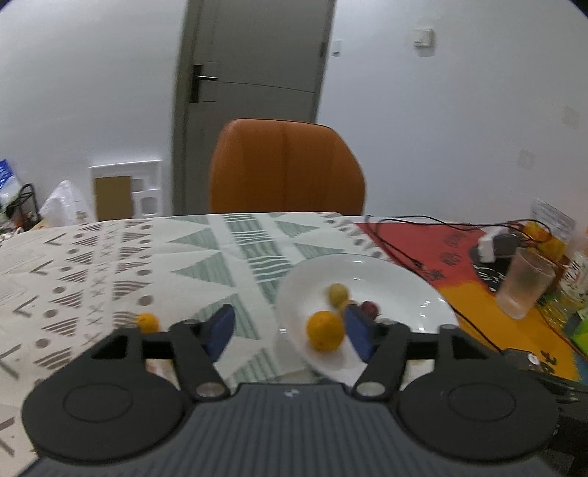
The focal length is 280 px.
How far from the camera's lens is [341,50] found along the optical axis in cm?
128.2

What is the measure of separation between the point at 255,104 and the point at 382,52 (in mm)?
803

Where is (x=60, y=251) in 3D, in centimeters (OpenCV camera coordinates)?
(-35.9, 1.0, 31.1)

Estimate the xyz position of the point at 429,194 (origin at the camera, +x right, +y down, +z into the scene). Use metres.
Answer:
(0.517, -0.190, 0.923)

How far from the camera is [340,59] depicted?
130.6 centimetres

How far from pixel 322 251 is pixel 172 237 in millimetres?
234

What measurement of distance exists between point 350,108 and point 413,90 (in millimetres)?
467

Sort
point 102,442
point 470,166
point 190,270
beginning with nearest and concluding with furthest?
point 102,442 < point 190,270 < point 470,166

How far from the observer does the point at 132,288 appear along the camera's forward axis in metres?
0.277

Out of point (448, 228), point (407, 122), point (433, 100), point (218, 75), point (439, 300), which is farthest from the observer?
point (218, 75)

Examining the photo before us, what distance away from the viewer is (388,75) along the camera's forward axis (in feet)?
3.273

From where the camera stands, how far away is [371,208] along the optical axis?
1267 mm

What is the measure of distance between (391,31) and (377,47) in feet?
0.413

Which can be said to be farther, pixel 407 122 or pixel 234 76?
pixel 234 76

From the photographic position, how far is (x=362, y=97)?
1.203 meters

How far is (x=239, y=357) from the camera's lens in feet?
0.775

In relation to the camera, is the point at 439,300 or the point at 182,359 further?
the point at 439,300

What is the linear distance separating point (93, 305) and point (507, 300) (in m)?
0.595

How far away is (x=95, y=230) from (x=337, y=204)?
0.656 metres

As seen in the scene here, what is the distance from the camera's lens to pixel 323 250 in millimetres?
423

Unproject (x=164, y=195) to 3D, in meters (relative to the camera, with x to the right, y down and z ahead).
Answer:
(-0.785, -0.307, 1.539)

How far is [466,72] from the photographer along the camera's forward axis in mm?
638

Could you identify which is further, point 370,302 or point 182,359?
point 370,302
